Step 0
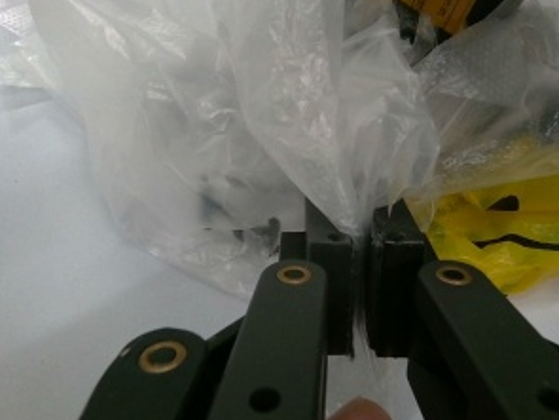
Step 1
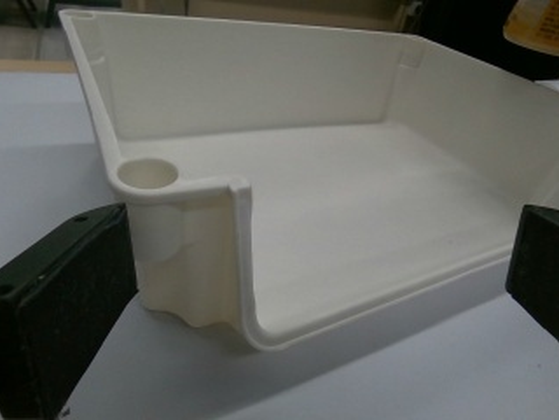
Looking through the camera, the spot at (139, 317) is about 6.6 inches away.
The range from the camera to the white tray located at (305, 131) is 13.0 inches.
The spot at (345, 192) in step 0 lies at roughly 3.3 inches from the camera.
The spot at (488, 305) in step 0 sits 2.3 inches from the camera.
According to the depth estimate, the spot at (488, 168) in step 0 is 4.1 inches from the camera.
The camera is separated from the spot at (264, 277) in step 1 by 7.6 inches.
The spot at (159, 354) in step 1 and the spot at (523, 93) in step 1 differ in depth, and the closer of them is the spot at (159, 354) in step 1.
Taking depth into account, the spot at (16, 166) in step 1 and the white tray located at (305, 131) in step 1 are 8.4 inches apart.
